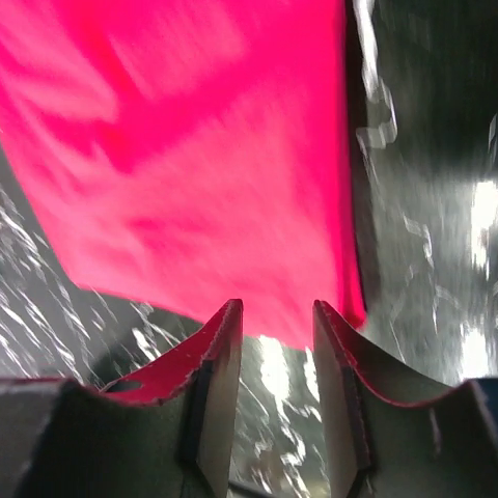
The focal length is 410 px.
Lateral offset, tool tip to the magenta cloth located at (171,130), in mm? 52 left
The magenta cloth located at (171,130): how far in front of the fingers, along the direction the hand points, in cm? 9.6
